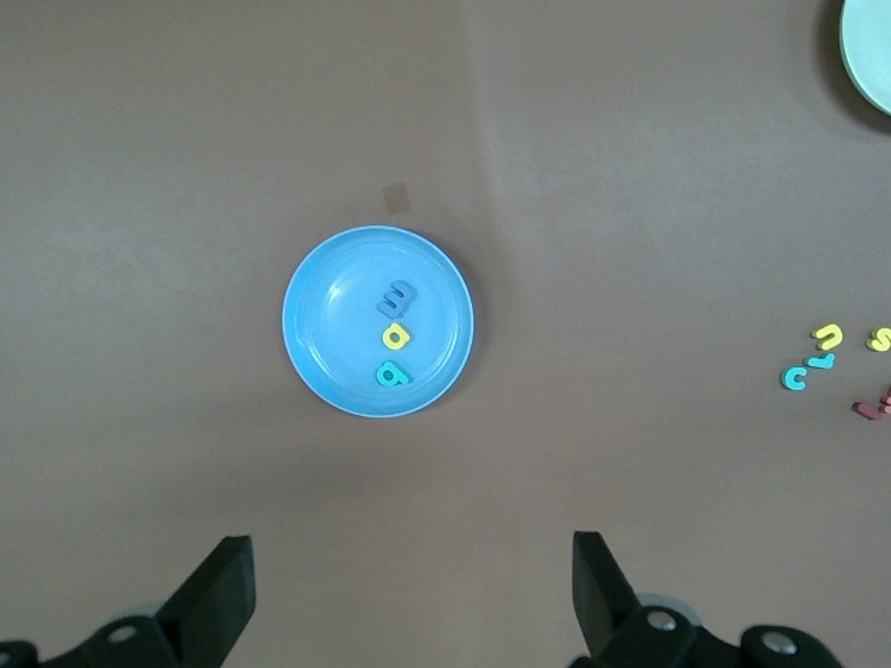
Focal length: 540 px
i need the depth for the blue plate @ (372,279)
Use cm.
57.1 centimeters
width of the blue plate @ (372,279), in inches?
7.7 inches
